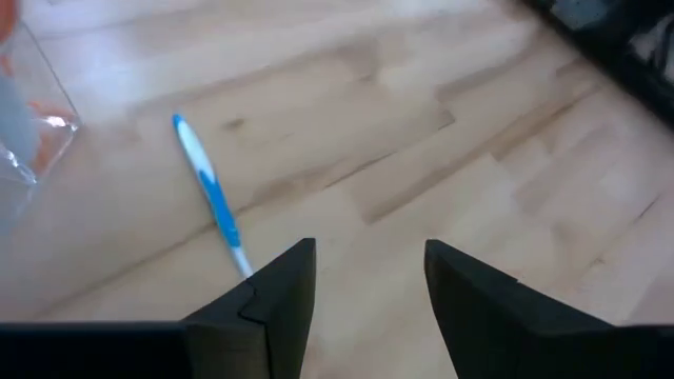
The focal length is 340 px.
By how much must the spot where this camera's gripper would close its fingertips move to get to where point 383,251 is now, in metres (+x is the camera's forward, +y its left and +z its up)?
(0.144, -0.022, -0.024)

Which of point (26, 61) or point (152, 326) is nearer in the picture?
point (152, 326)

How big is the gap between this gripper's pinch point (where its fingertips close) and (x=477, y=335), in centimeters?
4.3

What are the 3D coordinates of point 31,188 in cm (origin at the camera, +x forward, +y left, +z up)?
(21.1, 19.3, 0.2)

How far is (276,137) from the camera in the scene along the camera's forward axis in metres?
0.278

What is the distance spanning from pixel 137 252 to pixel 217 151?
0.090 m

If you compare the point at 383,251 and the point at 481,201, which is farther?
the point at 481,201

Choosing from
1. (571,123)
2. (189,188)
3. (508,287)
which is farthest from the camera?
(571,123)

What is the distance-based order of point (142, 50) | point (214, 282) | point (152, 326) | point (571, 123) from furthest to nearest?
point (571, 123) > point (142, 50) > point (214, 282) > point (152, 326)

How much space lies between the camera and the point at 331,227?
0.252m

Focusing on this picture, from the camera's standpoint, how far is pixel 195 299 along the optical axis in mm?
206

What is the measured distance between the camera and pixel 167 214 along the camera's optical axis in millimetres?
226

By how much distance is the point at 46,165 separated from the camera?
221 millimetres

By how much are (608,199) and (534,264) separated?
138 millimetres

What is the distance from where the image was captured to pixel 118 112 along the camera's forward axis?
253mm

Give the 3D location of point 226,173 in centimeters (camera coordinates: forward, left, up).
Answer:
(25.1, 8.3, 1.4)

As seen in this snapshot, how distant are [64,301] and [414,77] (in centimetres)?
34.0

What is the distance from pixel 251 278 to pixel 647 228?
418 millimetres

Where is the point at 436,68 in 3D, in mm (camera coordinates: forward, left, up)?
(375, -106, 136)

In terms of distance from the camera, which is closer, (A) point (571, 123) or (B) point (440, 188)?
(B) point (440, 188)

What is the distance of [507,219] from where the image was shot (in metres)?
0.298

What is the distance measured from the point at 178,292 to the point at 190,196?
0.065 metres

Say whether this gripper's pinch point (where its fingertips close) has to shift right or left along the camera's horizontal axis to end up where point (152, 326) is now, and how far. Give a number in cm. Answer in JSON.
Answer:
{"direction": "left", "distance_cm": 3.0}

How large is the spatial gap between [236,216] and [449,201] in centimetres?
17.4

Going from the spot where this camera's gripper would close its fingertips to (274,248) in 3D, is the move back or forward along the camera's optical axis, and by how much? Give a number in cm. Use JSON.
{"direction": "forward", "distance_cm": 12.4}

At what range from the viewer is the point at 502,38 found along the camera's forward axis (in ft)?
1.446

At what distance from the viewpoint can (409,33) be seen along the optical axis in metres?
0.393
